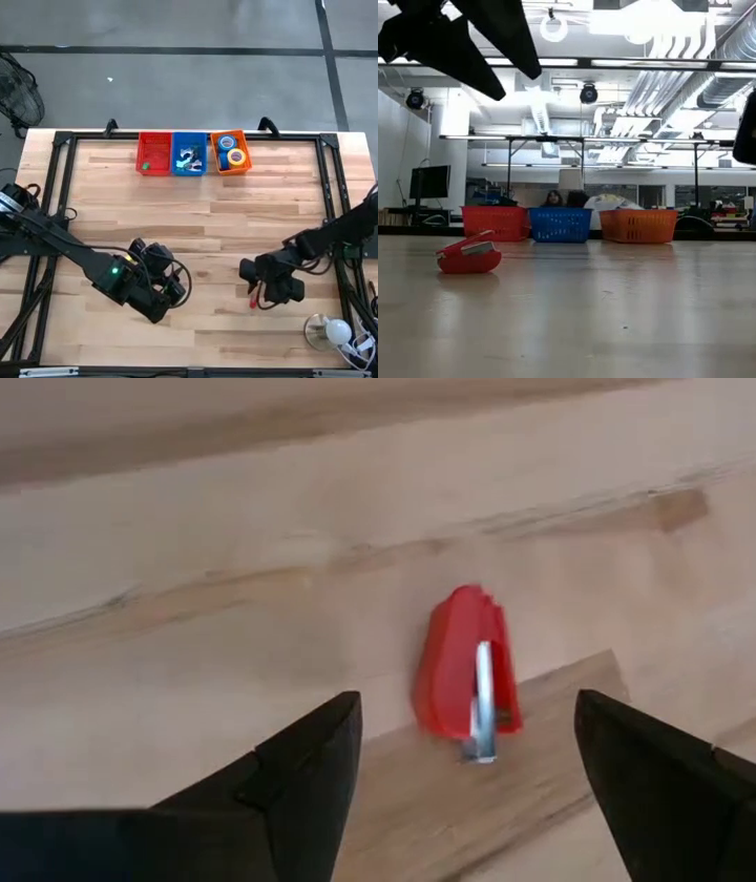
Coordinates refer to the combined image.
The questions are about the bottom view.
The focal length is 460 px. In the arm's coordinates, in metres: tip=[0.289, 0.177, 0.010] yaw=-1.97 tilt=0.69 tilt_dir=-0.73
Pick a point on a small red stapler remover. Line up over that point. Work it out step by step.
Small red stapler remover: at (464, 675)
Where the gripper would land: (469, 712)
Offset right in the picture ~ -0.002 m
Offset up in the picture ~ 0.009 m
Picture right, in the arm's axes = (cos(yaw), sin(yaw)) = (cos(-1.97), sin(-1.97)) = (-0.389, -0.921)
Picture up, in the arm's axes = (-sin(yaw), cos(yaw)) = (0.921, -0.389)
Move = offset right * picture right + offset up * picture up = -0.002 * (-0.389, -0.921) + 0.009 * (0.921, -0.389) = (0.009, -0.002) m
New position = tip + move = (0.289, 0.177) + (0.009, -0.002) = (0.298, 0.175) m
Length of the move = sqrt(0.009**2 + (-0.002)**2) = 0.009 m
Already lined up (within 0.02 m)? 0.009 < 0.02, so yes
